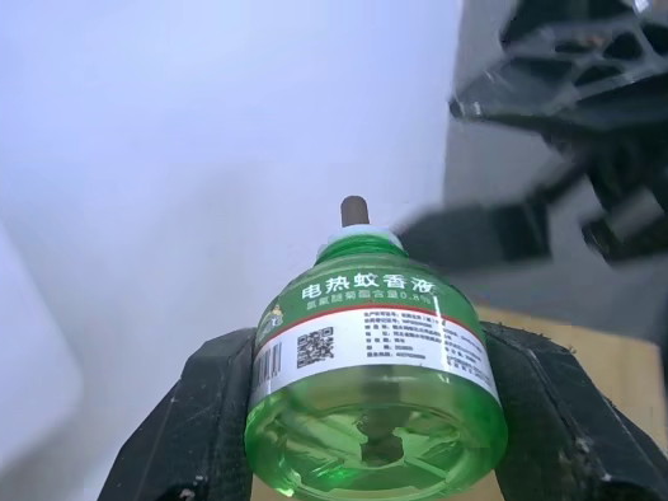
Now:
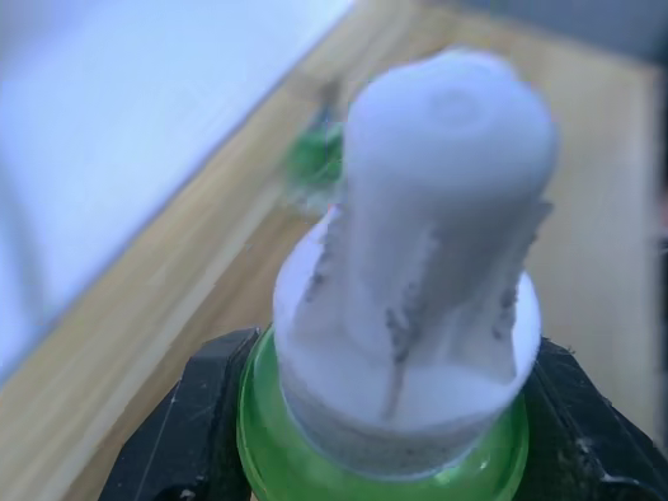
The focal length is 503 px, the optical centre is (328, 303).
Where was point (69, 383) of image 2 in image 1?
out of view
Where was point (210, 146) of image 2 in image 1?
hidden
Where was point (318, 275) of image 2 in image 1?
moved
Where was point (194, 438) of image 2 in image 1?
on the gripper
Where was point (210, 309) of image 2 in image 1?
out of view
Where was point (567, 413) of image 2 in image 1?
on the gripper
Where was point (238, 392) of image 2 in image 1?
on the gripper
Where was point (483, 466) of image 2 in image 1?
moved
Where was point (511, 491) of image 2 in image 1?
on the gripper
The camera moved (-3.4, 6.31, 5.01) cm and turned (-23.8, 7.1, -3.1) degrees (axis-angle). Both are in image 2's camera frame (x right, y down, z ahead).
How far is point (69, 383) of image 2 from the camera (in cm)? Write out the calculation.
In image 1: out of view, so can't triangulate
Estimated depth ≈ 24.4 cm
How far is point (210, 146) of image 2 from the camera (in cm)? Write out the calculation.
In image 1: hidden, so can't triangulate
Estimated depth ≈ 32.8 cm
